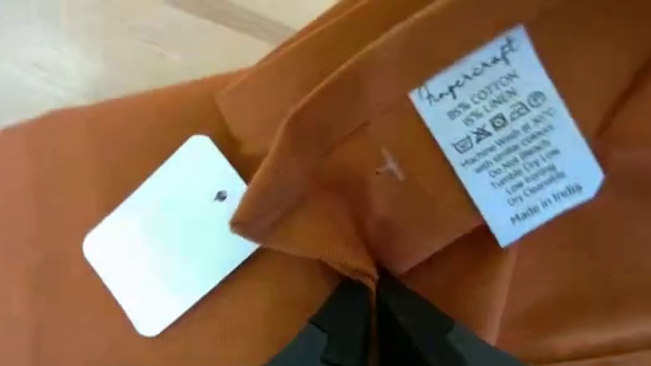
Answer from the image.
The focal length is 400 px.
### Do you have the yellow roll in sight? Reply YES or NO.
NO.

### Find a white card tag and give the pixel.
171,233

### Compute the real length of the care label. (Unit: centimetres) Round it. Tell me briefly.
Roughly 4 centimetres at its longest.

